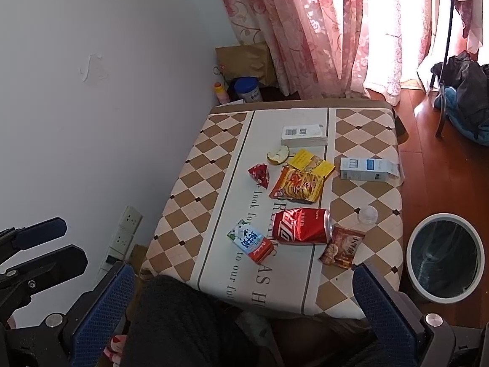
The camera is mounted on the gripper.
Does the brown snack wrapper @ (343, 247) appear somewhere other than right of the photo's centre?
no

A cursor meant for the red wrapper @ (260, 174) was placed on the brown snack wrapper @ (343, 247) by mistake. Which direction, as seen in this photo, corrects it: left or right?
left

